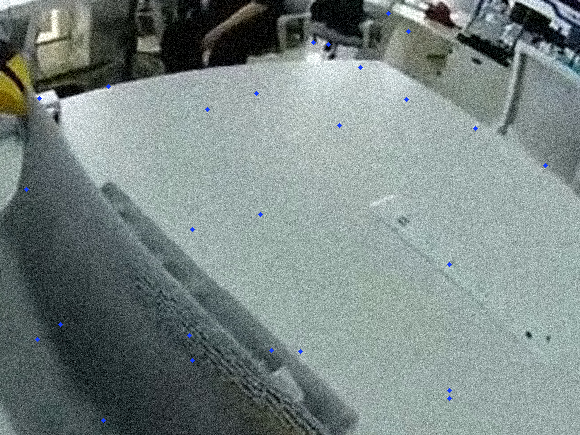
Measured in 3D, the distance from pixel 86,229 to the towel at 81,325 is 5.9 cm.
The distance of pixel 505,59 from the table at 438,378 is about 266.8 cm.
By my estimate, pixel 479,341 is 31.8 cm from the camera.
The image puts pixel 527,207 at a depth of 56.6 cm.
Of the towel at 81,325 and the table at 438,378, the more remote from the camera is the table.
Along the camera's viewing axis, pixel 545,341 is 33.6 cm out.
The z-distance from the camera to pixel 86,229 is 18.0 cm.
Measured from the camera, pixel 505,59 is 218.0 cm away.
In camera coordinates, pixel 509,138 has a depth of 113.8 cm.
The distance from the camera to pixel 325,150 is 52.4 cm.
